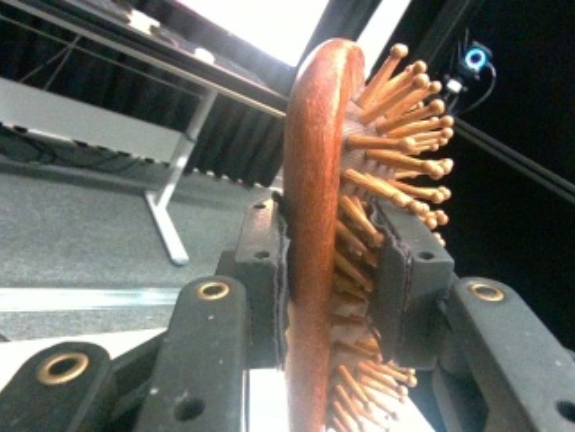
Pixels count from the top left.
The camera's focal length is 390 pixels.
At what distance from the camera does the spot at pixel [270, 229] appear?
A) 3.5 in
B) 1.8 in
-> A
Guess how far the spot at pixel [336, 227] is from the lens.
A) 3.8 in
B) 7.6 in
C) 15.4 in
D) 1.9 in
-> A
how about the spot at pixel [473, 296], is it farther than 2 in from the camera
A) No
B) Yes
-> B
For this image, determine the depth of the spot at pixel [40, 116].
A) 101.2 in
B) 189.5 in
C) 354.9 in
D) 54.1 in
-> D
